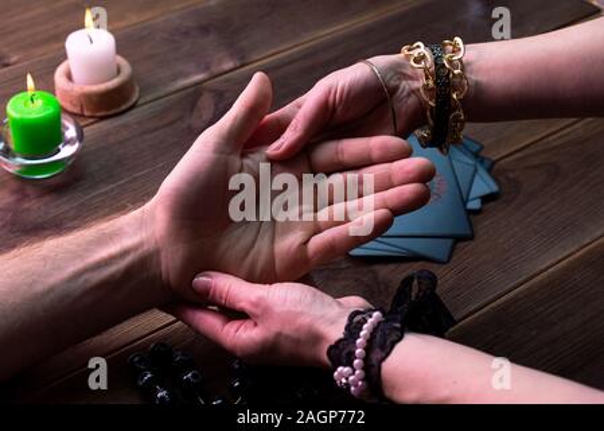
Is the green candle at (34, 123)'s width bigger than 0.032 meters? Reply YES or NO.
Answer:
YES
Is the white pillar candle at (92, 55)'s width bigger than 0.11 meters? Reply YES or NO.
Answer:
NO
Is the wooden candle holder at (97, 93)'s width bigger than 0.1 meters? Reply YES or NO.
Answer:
NO
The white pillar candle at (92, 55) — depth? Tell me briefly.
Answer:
The white pillar candle at (92, 55) sits about 1.197 meters away.
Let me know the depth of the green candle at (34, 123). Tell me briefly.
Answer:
It's 1.151 meters away.
